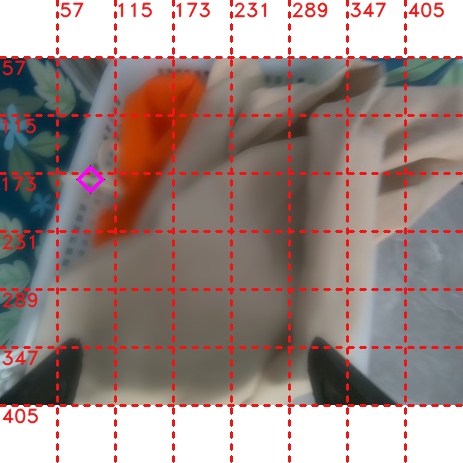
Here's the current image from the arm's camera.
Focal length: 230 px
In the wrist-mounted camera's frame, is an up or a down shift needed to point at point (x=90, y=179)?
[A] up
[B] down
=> A
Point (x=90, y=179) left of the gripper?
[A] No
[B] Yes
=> B
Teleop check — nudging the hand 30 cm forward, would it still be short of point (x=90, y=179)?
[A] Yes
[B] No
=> B
